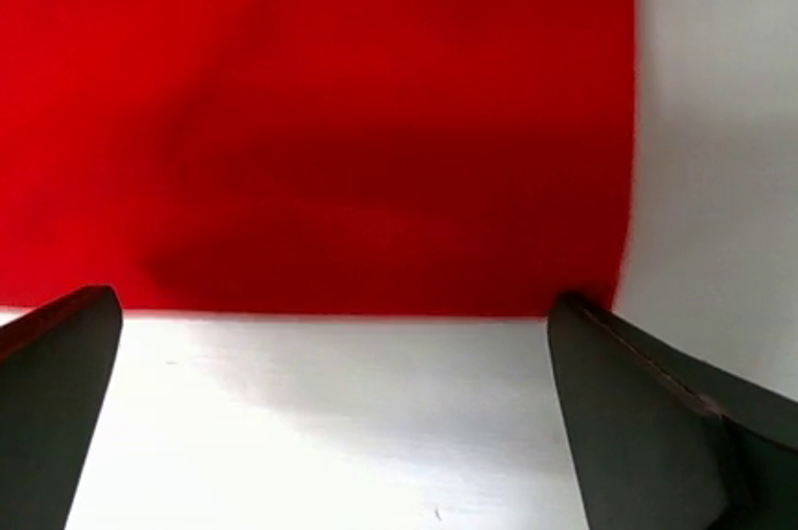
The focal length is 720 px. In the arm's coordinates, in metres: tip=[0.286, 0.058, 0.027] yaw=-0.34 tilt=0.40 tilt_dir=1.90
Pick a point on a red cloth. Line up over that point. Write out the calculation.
Red cloth: at (196, 45)
Spot straight below the gripper: (349, 273)
Offset right in the image ≈ -0.030 m
Offset up in the image ≈ 0.050 m
Image right, in the arm's axes = (cos(yaw), sin(yaw)) = (cos(-0.34), sin(-0.34)) = (0.943, -0.333)
Image up, in the arm's axes = (-sin(yaw), cos(yaw)) = (0.333, 0.943)
Move = offset right × image right + offset up × image up = -0.030 × (0.943, -0.333) + 0.050 × (0.333, 0.943) = (-0.012, 0.057) m
New position = tip + move = (0.286, 0.058) + (-0.012, 0.057) = (0.274, 0.115) m
Length of the move = √((-0.012)² + 0.057²) = 0.058 m
Lined up to begin with (within 0.02 m)? 0.058 ≥ 0.02, so no
